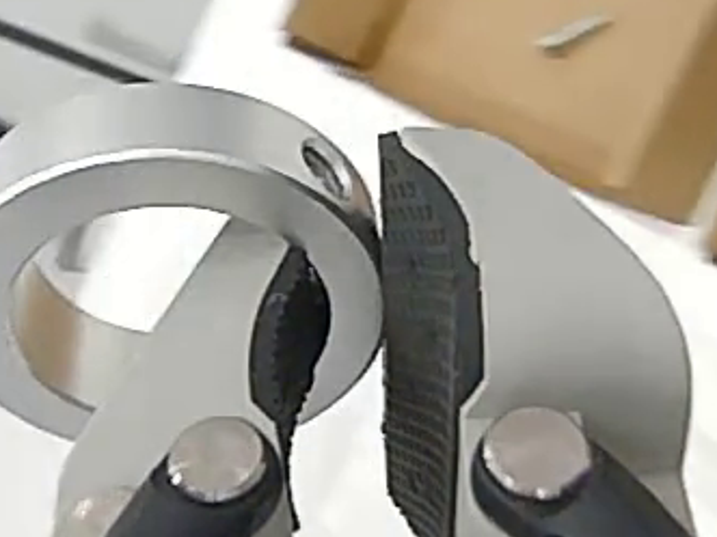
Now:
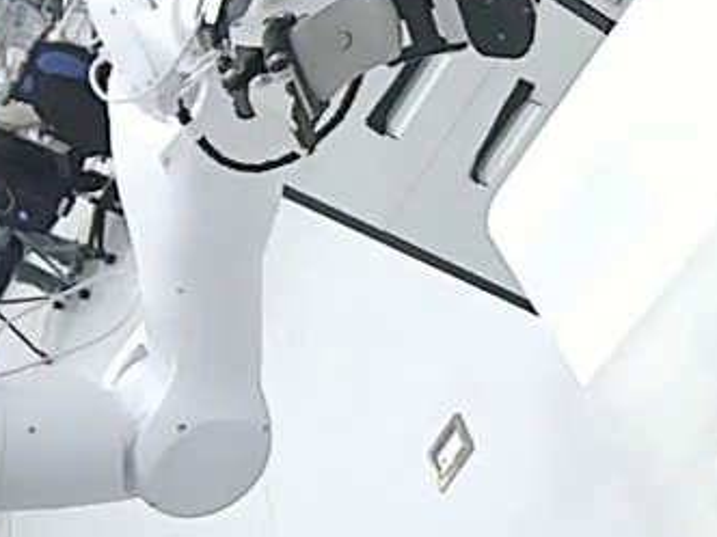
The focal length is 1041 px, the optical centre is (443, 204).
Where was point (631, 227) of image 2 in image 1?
hidden
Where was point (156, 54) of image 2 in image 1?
out of view
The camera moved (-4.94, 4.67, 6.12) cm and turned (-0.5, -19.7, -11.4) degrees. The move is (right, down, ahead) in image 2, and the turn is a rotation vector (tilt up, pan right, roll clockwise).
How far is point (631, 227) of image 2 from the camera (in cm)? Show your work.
Same point in image 1: hidden, so can't triangulate
Depth ≈ 77.2 cm
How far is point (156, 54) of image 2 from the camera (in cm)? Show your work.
Same point in image 1: out of view, so can't triangulate
Depth ≈ 54.0 cm
